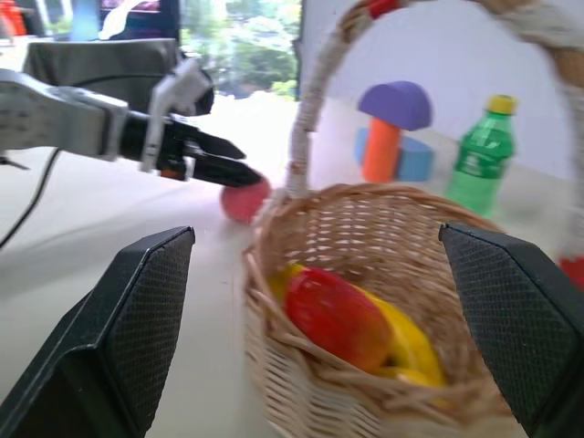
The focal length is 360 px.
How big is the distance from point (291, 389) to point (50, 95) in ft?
0.983

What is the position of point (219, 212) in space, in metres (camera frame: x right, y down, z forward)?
(-0.083, -0.006, 0.441)

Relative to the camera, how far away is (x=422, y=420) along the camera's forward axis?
0.153m

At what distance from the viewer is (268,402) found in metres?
0.215

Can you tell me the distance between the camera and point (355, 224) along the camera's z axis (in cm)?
31.5

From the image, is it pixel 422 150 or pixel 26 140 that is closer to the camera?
pixel 26 140

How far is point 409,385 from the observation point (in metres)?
0.151

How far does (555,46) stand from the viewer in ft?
0.478

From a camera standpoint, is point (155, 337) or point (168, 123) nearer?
point (155, 337)

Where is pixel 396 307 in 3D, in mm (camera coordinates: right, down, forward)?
(94, 77, 310)

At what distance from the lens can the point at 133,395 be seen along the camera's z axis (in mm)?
62

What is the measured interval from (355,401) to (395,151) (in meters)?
0.441

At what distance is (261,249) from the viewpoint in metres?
0.228

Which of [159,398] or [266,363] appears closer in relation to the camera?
[159,398]

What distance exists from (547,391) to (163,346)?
0.072 meters

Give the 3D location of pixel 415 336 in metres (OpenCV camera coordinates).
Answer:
(0.087, 0.081, 0.245)

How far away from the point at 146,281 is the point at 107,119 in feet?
0.997

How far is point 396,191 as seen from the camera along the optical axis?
0.301m

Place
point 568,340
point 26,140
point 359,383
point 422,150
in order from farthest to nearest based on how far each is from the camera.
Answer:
point 422,150, point 26,140, point 359,383, point 568,340

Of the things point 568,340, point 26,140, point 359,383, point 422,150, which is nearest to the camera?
point 568,340

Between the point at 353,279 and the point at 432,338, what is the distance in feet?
0.273

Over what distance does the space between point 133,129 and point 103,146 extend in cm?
3.1

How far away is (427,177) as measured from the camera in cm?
57.1
